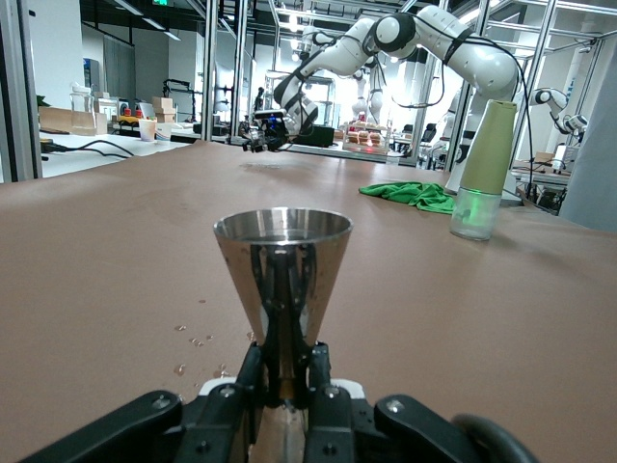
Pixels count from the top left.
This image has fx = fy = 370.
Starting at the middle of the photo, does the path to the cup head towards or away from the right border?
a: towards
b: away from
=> b
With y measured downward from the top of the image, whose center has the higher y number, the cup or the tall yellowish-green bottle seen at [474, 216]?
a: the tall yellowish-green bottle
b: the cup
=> a
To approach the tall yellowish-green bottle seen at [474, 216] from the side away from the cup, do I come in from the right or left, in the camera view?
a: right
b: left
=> a
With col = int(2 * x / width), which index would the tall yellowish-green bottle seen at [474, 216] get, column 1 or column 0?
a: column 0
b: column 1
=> b
